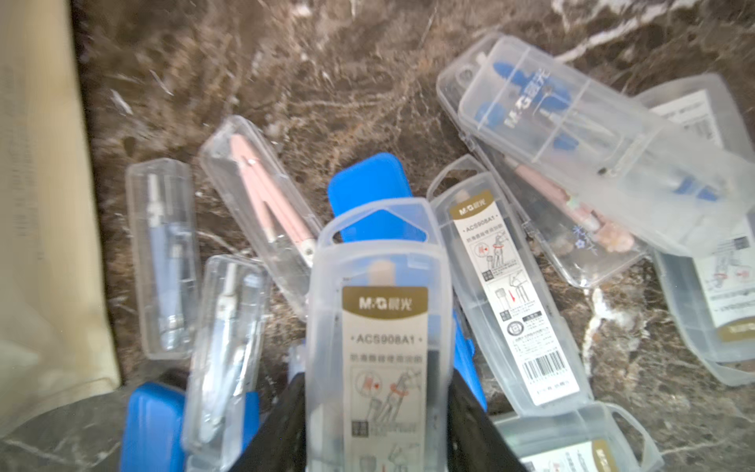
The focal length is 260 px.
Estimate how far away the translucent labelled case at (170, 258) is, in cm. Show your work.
Real span ≈ 5.2 cm
Endpoints: (133, 262), (198, 256)
Span in pixels = √((198 − 133)² + (262 − 256)²) = 65 px
Distance = focal length × real span ÷ span in pixels = 260 × 5.2 ÷ 65 = 20.8 cm
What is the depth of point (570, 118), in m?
0.12
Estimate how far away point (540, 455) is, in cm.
14.3
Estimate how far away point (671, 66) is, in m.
0.14
